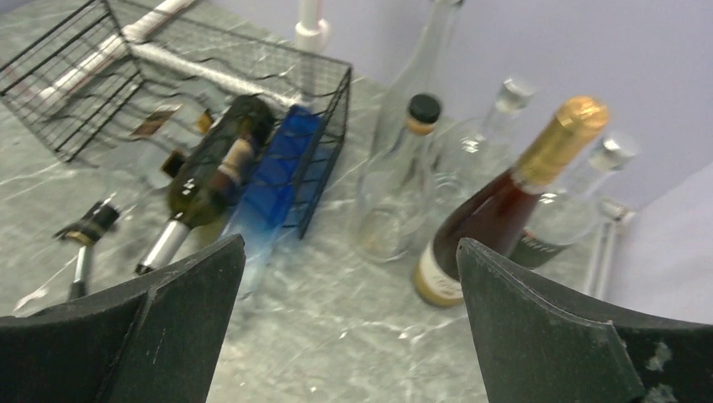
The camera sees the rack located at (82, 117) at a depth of 0.571 m.
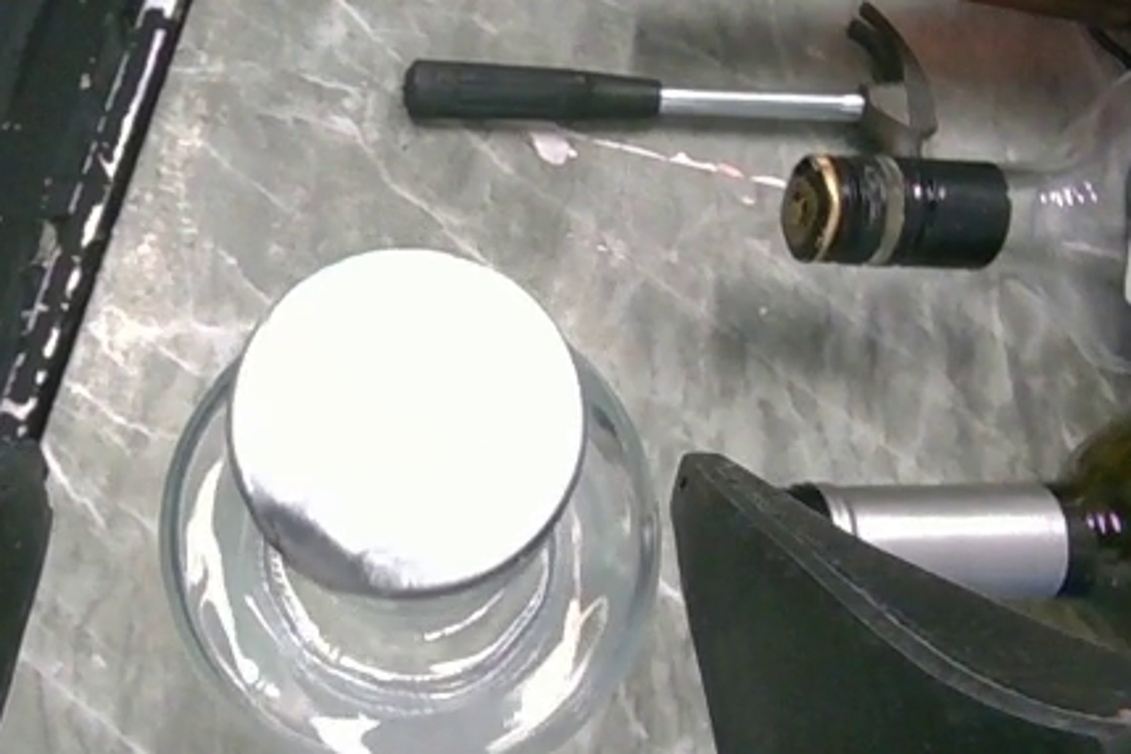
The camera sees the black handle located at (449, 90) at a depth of 0.365 m.
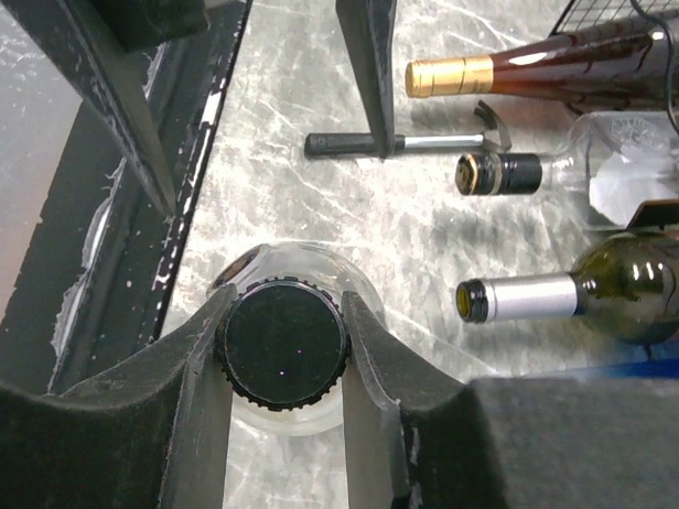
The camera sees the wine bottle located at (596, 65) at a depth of 0.360 m.
